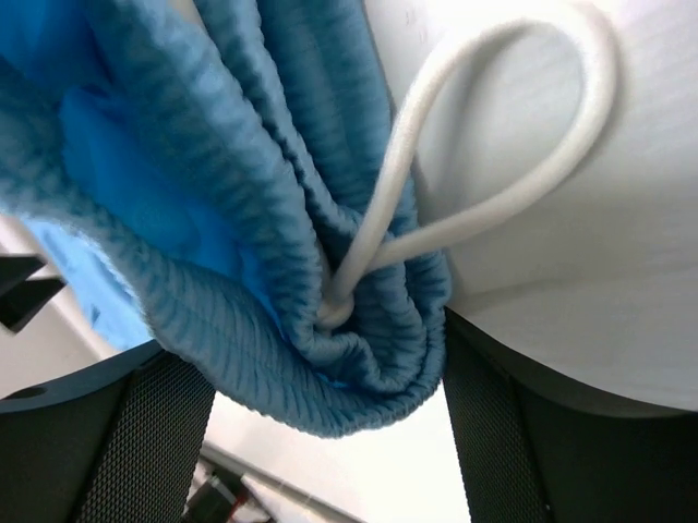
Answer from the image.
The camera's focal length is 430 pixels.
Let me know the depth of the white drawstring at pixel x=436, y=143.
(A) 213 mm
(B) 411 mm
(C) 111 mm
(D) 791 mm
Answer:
C
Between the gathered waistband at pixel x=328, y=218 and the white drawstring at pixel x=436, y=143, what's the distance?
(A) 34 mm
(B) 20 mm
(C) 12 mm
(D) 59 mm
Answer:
A
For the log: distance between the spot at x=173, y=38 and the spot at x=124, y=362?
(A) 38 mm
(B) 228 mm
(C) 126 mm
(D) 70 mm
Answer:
D
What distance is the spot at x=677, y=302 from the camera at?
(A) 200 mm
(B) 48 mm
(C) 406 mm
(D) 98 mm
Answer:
D
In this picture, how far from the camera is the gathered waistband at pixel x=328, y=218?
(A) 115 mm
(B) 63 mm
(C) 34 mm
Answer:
A
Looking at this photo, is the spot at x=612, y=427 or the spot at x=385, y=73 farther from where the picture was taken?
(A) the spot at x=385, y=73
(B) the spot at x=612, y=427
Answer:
A
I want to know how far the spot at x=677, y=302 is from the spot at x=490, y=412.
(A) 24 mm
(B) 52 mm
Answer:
B
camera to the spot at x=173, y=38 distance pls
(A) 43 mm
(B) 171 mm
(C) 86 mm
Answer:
C
